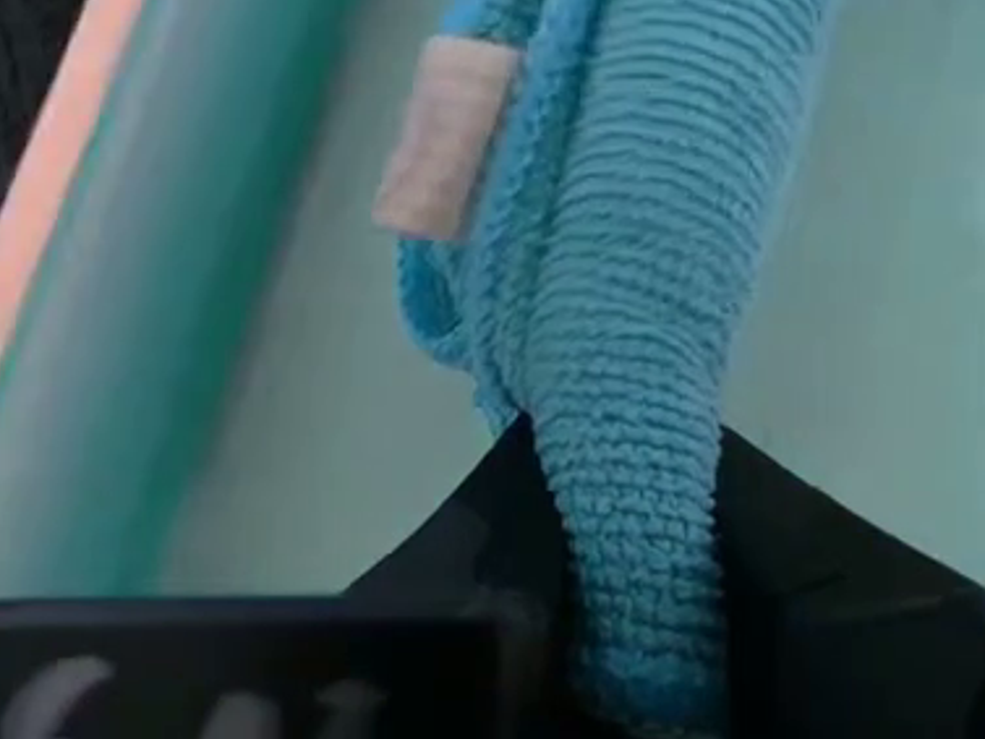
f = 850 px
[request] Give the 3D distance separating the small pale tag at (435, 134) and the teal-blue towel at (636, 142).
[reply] Roughly 3.0cm.
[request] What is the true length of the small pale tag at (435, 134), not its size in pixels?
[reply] My estimate is 2.6cm.
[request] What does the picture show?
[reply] A ribbed blue cloth with a pale tag is bunched between black gripper fingers above a pale green surface.
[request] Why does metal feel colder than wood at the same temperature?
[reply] Metal conducts heat away from your skin faster than wood does.
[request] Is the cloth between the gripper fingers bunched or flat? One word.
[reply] Bunched
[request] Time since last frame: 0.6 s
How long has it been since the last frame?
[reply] 0.6 seconds
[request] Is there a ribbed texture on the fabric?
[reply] Yes, the blue fabric has a ribbed texture.
